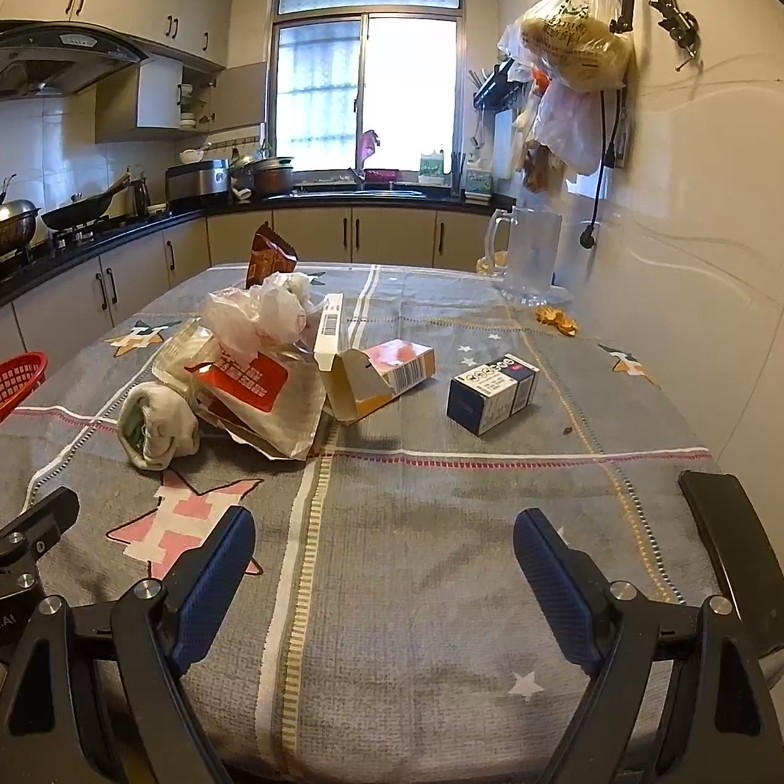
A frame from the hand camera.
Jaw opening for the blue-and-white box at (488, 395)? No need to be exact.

46 mm

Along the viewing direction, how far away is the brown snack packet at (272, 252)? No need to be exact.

268 mm

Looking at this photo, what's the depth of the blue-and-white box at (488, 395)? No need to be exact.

258 mm

